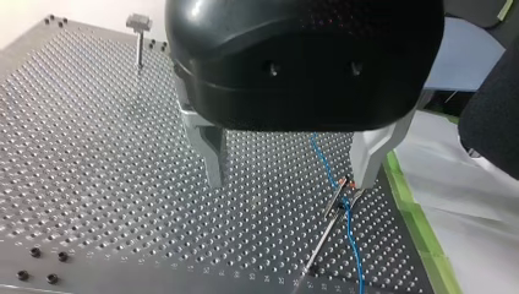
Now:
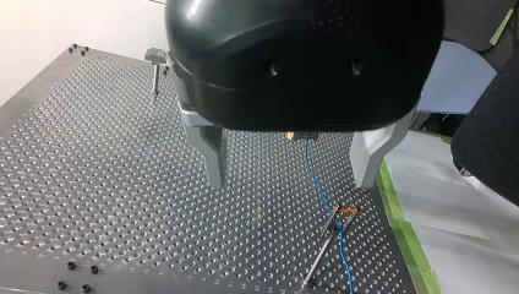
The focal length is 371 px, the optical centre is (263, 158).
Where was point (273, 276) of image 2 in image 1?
[270, 263]
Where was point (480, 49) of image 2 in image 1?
[487, 25]
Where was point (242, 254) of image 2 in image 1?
[235, 238]
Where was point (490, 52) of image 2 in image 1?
[497, 28]
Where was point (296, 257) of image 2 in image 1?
[296, 242]
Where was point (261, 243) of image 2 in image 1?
[256, 226]
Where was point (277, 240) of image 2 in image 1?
[274, 224]
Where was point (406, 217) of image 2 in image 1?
[415, 199]
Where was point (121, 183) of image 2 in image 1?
[98, 161]
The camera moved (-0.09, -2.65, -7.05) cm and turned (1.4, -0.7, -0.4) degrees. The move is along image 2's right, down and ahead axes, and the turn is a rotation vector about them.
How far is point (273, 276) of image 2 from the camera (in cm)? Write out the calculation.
Same point in image 1: (270, 263)
Lens distortion: small
Without the rotation = (270, 263) rotated by (-1.4, 0.7, 0.4) degrees = (274, 273)
Parallax in y = 273 - 276 = -3 px, too small to triangulate
Depth ≈ 57.3 cm
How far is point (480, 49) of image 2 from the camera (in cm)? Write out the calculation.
Same point in image 1: (487, 25)
Lens distortion: small
Without the rotation = (487, 25) rotated by (-1.4, 0.7, 0.4) degrees = (492, 36)
Parallax in y = 36 - 49 = -13 px
Pixels from centre = 36 - 158 = -122 px
Depth = (focal length · move down - pixels from centre · move ahead) / parallax = (371 · (-2.65) - (-122) · (-7.05)) / (-13) = (-983.15 - 860.1) / (-13) = -1843.25 / (-13) = 141.8 cm
